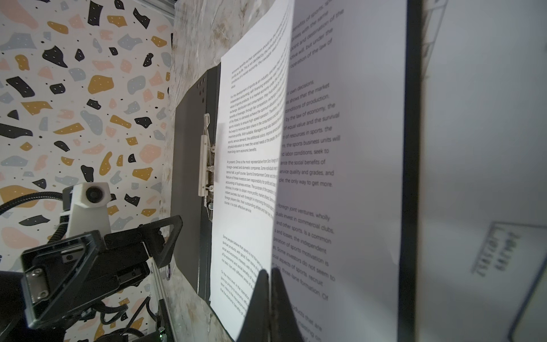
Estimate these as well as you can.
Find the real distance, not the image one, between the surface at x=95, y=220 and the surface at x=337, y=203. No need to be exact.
12in.

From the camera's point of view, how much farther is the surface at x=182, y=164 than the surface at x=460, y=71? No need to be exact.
12in.

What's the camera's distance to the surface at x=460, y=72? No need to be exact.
3in.

